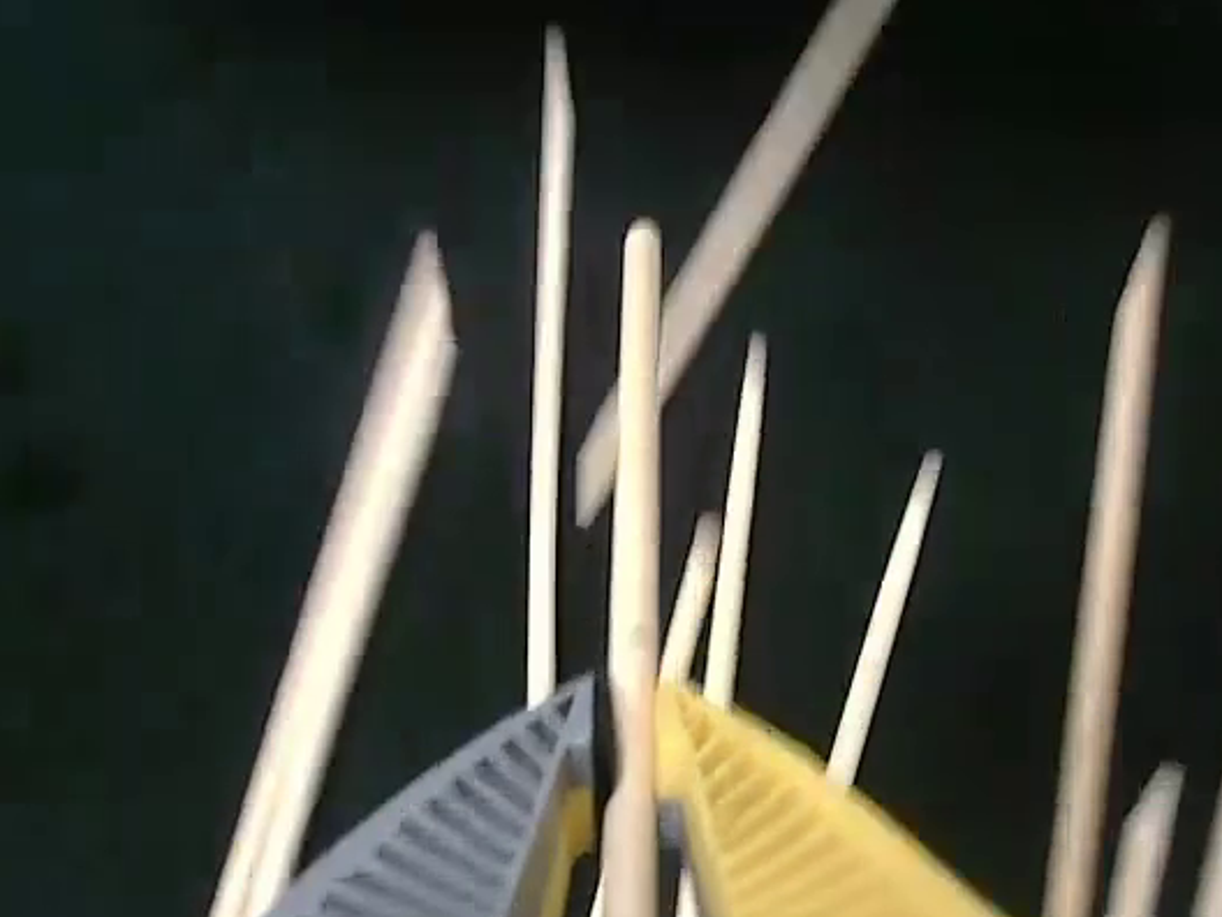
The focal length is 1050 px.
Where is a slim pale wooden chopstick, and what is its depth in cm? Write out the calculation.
Position in the image: (415, 364)
Endpoints: (303, 601), (369, 622)
Apparent size = √((369 - 303)² + (622 - 601)²) = 69 px
True size ≈ 1.5 cm
Distance from the camera = focal length × true size / apparent size = 1050 × 1.5 / 69 = 22.8 cm
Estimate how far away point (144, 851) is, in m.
0.212
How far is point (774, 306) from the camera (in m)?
0.251
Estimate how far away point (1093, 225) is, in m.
0.260
